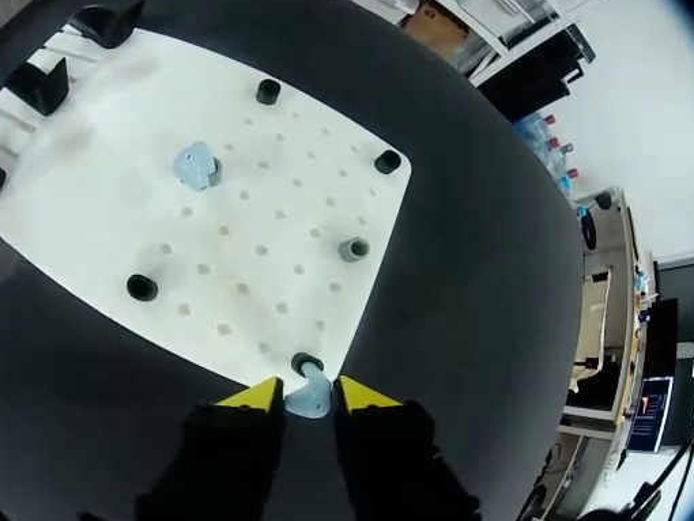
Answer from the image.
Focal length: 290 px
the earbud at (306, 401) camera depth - 3.7 inches
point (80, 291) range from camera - 3.4 inches
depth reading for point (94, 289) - 3.5 inches
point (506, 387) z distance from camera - 8.2 inches
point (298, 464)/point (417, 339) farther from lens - point (417, 339)
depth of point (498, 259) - 8.6 inches
